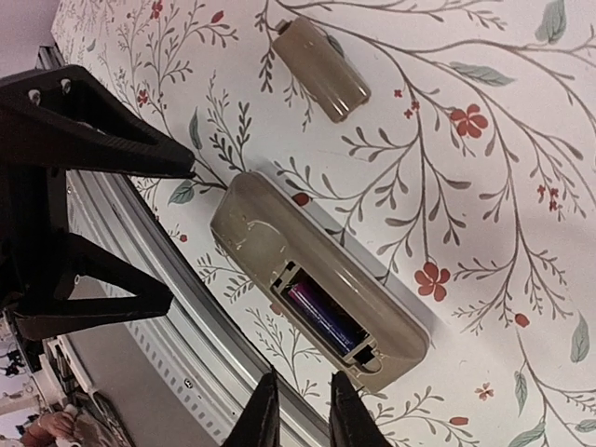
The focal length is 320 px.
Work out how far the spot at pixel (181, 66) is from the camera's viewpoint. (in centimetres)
20 centimetres.
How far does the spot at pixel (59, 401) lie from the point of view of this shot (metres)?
0.64 metres.
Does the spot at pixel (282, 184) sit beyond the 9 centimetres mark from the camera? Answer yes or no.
Yes.
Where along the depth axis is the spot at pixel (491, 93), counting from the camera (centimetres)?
11 centimetres.
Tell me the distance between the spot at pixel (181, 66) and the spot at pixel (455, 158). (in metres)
0.19 metres.
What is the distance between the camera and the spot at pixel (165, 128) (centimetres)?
21 centimetres.
